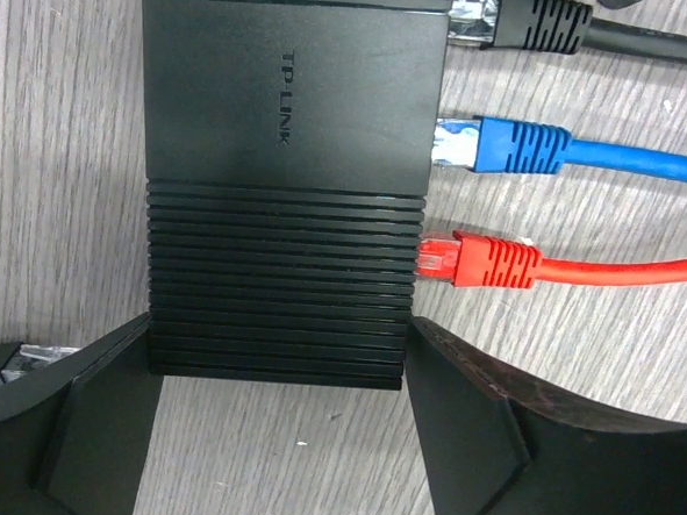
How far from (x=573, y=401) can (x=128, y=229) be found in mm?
118

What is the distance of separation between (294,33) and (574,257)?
103 millimetres

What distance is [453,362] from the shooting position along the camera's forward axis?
4.21 inches

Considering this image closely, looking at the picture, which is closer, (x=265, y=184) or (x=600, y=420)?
(x=600, y=420)

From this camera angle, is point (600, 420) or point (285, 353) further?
point (285, 353)

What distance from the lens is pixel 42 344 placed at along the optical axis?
0.487 ft

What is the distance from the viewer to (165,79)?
0.345 ft

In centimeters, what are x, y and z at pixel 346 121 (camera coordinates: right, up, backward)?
(0.0, 3.0, -11.0)

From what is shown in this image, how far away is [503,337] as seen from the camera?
0.159 m

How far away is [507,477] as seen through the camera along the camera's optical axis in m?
0.082

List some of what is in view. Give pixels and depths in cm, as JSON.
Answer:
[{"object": "black switch", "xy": [288, 179], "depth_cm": 11.3}, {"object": "black plug", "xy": [532, 22], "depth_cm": 11.7}, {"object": "red plug", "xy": [486, 260], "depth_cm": 13.2}, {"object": "blue plug", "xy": [509, 144], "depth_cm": 12.2}]

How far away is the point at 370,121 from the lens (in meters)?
0.111

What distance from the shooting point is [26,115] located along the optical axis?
12.9 centimetres

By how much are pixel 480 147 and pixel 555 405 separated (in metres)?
0.063

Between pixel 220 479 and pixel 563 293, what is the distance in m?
0.126

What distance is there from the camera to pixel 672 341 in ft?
0.536

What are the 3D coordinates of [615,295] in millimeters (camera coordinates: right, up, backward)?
(80, -11, -158)

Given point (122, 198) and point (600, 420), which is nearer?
point (600, 420)
